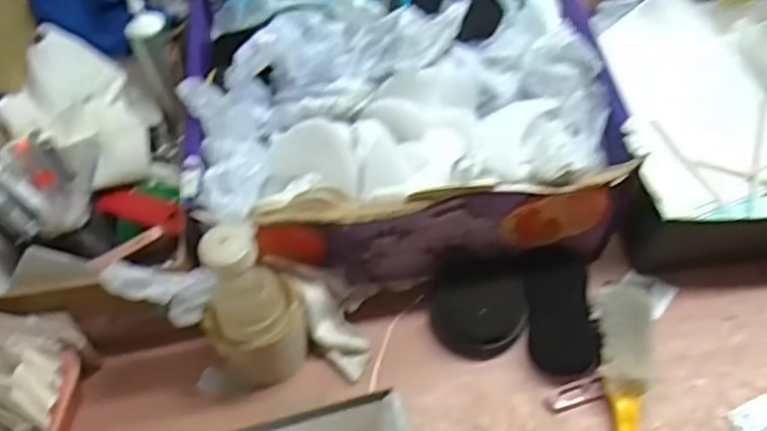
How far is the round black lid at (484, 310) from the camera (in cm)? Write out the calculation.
Edges: (429, 315), (527, 315)
Physical size ≈ 9.7 cm
Size in the image = 527 − 429 = 98 px
Focal length ≈ 700 px
Distance = focal length × physical size ÷ size in the image = 700 × 9.7 ÷ 98 = 69.3 cm
